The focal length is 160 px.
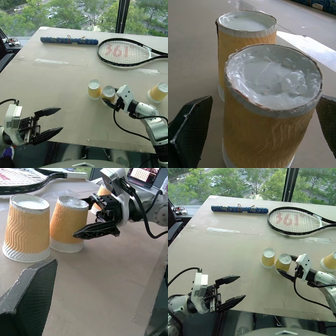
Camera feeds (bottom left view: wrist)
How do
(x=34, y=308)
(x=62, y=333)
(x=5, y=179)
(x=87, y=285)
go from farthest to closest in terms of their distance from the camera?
(x=5, y=179), (x=87, y=285), (x=62, y=333), (x=34, y=308)

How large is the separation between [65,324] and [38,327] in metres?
0.119

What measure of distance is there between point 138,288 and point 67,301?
12.9cm

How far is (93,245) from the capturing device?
1.119 ft

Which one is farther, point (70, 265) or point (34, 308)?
point (70, 265)

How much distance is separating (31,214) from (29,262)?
76mm

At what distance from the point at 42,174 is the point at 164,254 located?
491 millimetres

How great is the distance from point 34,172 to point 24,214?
1.509 ft

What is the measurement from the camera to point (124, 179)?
25.4 cm

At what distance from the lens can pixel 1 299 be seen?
0.065 m

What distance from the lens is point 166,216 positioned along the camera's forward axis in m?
0.304

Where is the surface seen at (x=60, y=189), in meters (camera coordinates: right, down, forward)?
(-0.082, -0.226, 0.579)

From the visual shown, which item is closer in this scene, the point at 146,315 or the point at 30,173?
the point at 146,315

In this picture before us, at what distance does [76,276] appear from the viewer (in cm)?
25.2

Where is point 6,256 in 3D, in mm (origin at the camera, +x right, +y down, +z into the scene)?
(-116, 8, 247)

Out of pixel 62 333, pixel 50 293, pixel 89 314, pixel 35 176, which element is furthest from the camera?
pixel 35 176

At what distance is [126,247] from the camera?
0.370 m

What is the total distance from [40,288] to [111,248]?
11.14 inches

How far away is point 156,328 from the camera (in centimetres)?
32.9

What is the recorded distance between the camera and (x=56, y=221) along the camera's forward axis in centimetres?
28.2

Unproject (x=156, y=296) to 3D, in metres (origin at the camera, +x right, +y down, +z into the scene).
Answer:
(0.125, 0.078, 0.262)

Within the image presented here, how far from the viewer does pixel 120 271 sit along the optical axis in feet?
0.955

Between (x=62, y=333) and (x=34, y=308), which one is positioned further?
(x=62, y=333)
